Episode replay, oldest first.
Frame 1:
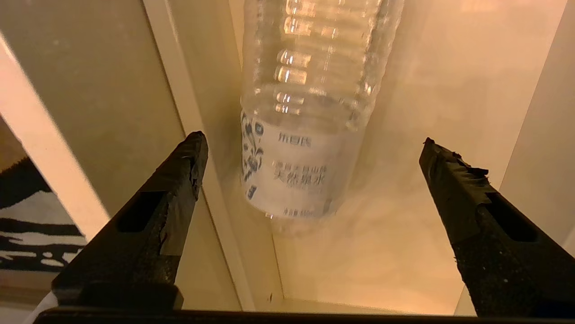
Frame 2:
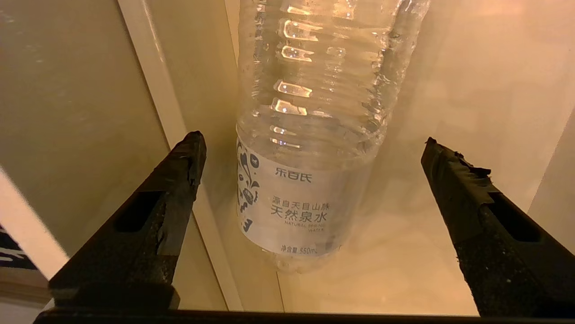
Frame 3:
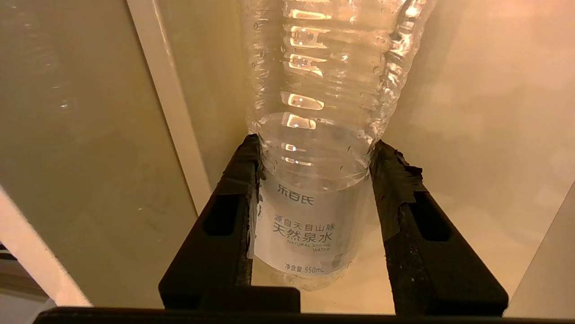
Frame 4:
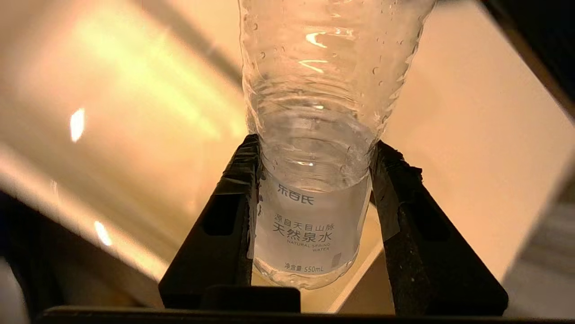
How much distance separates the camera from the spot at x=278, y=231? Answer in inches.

5.2

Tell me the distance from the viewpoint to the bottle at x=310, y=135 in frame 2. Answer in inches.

5.1

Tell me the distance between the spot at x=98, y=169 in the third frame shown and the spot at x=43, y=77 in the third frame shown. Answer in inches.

1.3

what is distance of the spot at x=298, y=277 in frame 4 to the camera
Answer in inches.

5.6

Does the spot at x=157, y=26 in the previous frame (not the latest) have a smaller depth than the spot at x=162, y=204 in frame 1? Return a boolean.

false

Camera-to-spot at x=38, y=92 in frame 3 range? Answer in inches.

3.2

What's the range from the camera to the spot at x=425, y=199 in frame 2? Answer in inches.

8.7

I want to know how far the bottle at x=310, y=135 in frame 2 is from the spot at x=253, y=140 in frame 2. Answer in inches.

1.0

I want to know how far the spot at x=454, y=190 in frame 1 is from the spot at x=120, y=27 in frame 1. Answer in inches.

5.6

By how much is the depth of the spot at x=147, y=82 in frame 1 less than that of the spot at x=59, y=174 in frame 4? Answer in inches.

6.4

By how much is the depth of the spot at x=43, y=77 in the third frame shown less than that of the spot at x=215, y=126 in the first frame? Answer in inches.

3.5

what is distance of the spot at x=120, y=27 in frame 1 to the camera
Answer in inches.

4.5

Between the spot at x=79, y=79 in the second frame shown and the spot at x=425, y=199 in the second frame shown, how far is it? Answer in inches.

8.8

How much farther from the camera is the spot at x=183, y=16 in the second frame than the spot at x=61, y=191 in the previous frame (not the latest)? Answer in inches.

1.6

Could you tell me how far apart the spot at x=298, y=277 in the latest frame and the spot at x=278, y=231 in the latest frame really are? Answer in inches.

1.1

